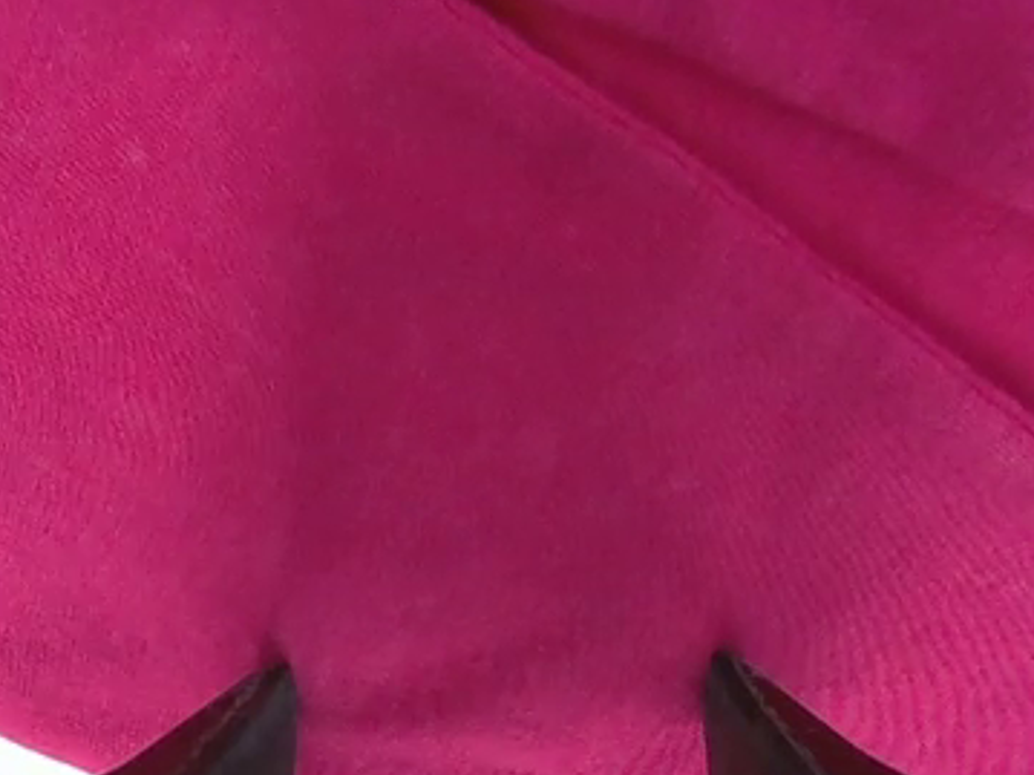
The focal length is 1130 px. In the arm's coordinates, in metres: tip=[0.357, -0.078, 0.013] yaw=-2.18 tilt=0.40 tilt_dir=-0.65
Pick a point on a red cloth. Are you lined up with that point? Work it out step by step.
Red cloth: pixel (482, 289)
Where the gripper would land: (496, 693)
Gap right in the picture: about -0.001 m
Gap up in the picture: about 0.053 m
Picture right, in the arm's axes = (cos(yaw), sin(yaw)) = (cos(-2.18), sin(-2.18)) = (-0.572, -0.820)
Picture up, in the arm's axes = (-sin(yaw), cos(yaw)) = (0.820, -0.572)
Move = gap right * picture right + gap up * picture up = -0.001 * (-0.572, -0.820) + 0.053 * (0.820, -0.572) = (0.044, -0.029) m
New position = tip + move = (0.357, -0.078) + (0.044, -0.029) = (0.401, -0.107) m
Length of the move = sqrt(0.044^2 + (-0.029)^2) = 0.053 m
Lined up (within 0.02 m)? 0.053 >= 0.02, so no
